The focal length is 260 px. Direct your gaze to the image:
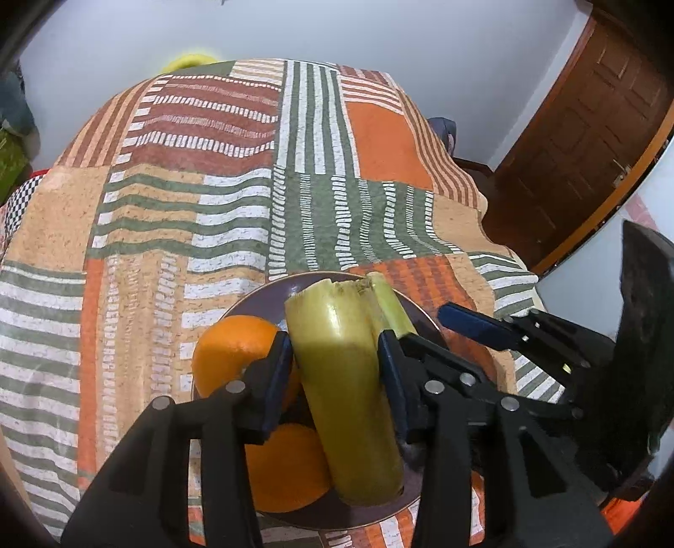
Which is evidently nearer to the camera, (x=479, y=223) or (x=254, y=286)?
(x=254, y=286)

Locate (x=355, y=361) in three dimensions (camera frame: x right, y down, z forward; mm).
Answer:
(7, 34, 95)

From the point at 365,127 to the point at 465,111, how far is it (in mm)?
1429

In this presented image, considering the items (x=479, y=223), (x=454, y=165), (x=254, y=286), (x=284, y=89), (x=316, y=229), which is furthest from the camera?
(x=454, y=165)

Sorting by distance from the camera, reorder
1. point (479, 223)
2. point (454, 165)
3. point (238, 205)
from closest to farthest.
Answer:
point (238, 205), point (479, 223), point (454, 165)

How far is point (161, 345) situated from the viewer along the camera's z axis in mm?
147

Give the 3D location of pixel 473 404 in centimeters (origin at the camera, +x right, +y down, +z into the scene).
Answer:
(4.3, 4.2, 6.6)

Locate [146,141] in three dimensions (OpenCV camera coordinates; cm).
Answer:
(-20.6, -14.0, 19.5)

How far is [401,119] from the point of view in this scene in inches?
15.01

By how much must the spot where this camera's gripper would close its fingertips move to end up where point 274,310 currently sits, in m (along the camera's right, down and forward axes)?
(-0.044, -0.008, 0.044)

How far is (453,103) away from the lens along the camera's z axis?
119.0cm

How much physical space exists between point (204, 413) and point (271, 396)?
23 mm

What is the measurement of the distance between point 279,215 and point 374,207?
4.23 inches

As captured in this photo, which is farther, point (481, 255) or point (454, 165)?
point (454, 165)

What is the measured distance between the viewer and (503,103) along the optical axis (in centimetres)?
121.6

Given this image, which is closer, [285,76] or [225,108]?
[225,108]

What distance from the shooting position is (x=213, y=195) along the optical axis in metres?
0.226

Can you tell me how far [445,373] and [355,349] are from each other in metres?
0.048

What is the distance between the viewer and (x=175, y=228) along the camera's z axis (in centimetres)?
19.2

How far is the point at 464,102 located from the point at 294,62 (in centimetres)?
135.7

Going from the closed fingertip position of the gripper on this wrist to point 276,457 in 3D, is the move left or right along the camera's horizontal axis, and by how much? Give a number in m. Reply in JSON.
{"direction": "left", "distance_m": 0.029}

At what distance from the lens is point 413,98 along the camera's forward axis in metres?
1.122

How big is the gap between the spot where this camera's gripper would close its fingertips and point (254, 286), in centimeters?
9.6

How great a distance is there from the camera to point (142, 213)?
0.596ft

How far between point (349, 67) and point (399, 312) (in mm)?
510

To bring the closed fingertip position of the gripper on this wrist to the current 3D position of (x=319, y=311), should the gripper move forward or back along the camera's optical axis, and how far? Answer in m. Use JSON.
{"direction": "back", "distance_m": 0.029}

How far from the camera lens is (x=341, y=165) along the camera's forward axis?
0.292 m
